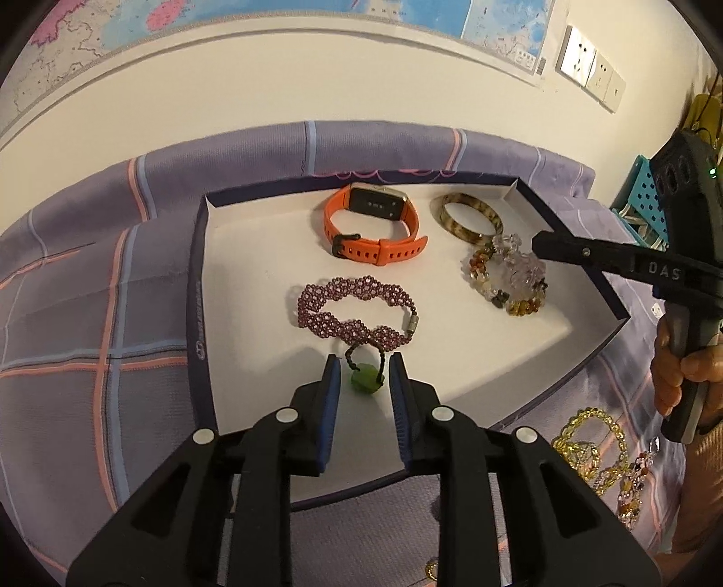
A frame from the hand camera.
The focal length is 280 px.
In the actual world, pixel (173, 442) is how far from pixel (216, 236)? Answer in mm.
approx. 136 mm
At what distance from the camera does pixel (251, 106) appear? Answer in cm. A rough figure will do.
approx. 19 cm
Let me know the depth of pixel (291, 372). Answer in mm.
approx. 130 mm
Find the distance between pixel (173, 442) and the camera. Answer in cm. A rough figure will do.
approx. 10 cm
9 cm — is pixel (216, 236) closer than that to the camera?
nope
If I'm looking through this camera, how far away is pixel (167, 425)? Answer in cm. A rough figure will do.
approx. 10 cm
